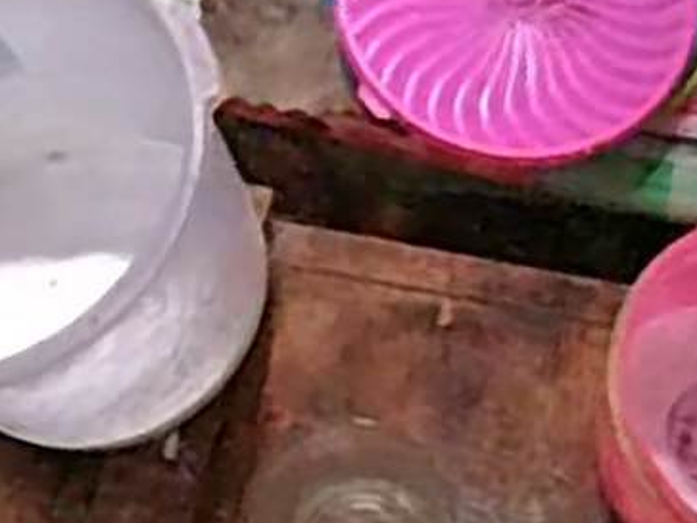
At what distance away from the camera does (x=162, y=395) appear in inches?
22.25

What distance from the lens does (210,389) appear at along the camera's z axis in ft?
1.974

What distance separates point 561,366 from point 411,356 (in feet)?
0.202

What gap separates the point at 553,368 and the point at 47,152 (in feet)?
0.765

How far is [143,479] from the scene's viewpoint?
2.001ft

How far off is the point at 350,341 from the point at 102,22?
17.0 centimetres

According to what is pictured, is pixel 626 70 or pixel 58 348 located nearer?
pixel 58 348

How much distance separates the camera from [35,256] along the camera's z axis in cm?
65.2

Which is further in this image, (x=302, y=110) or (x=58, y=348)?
(x=302, y=110)

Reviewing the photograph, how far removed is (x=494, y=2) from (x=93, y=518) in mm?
276

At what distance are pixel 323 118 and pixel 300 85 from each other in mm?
18

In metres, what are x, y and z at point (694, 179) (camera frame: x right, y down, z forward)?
(0.154, -0.036, 0.668)

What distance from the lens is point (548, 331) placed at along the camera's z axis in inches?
24.75

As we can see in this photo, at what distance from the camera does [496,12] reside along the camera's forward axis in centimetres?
66.6

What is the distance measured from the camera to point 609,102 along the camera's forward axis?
65.5 cm

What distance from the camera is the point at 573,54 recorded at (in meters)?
0.660

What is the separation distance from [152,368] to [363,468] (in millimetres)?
117

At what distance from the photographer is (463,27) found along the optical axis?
2.188 ft

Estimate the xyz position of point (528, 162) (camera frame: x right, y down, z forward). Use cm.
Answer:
(7.8, -4.3, 65.2)

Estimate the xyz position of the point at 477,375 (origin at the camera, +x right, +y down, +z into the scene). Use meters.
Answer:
(0.053, 0.047, 0.627)
